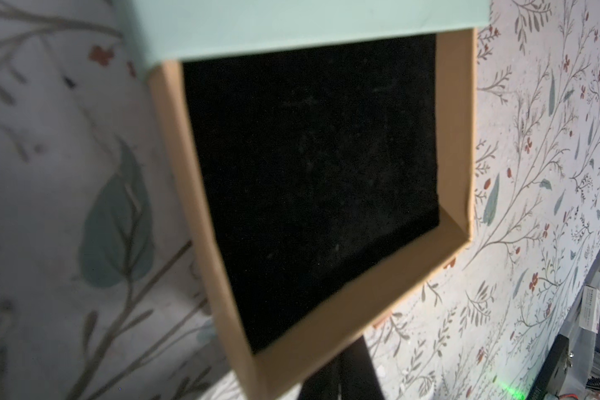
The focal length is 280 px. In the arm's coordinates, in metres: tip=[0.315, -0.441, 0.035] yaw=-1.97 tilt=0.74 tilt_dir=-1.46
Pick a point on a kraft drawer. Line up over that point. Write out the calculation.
Kraft drawer: at (311, 173)
Going straight down, the gripper lands at: (316, 303)
Error right in the image ≈ -0.011 m
Error up in the image ≈ 0.050 m
Image right, in the arm's axes = (cos(yaw), sin(yaw)) = (cos(-1.97), sin(-1.97)) = (-0.389, -0.921)
Image up, in the arm's axes = (-sin(yaw), cos(yaw)) = (0.921, -0.389)
Move = error right * image right + error up * image up = -0.011 * (-0.389, -0.921) + 0.050 * (0.921, -0.389) = (0.050, -0.009) m
Goal = tip + move = (0.315, -0.441) + (0.050, -0.009) = (0.365, -0.450) m
Distance to move = sqrt(0.050^2 + (-0.009)^2) = 0.051 m
Lined up to begin with (within 0.02 m)? 0.051 >= 0.02, so no
